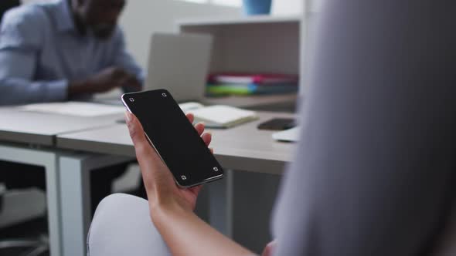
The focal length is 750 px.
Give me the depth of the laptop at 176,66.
About 215.3 cm.
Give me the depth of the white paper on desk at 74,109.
About 202.8 cm.
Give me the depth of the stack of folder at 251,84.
About 261.0 cm.
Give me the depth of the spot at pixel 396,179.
About 104.3 cm.
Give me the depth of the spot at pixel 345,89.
About 103.8 cm.
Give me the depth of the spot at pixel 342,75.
About 103.7 cm.
